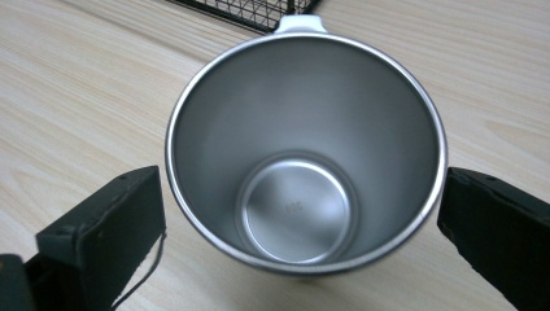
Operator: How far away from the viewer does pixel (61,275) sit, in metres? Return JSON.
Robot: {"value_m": 0.054}
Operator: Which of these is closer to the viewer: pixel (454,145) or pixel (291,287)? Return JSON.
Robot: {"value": "pixel (291,287)"}
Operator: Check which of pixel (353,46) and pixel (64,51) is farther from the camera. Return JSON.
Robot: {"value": "pixel (64,51)"}
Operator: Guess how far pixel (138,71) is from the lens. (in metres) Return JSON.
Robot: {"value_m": 0.240}
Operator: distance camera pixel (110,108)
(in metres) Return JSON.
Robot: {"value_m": 0.224}
